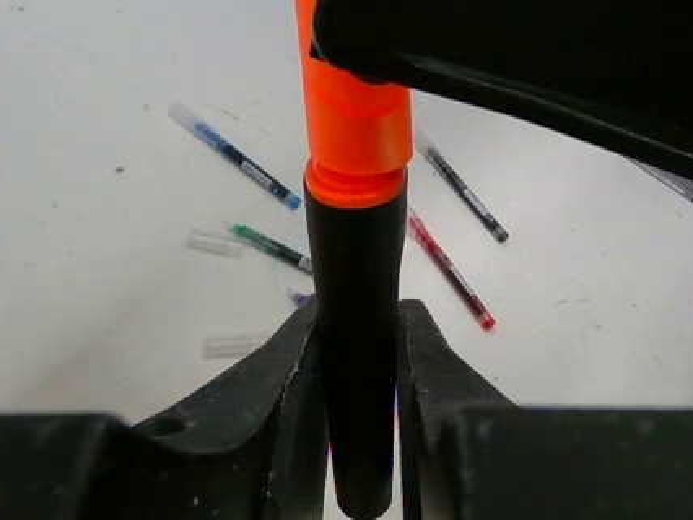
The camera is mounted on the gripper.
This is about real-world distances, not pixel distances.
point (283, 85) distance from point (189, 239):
8 in
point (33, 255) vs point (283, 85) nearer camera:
Point (33, 255)
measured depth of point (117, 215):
19 in
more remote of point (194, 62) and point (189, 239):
Point (194, 62)
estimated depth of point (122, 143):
20 in
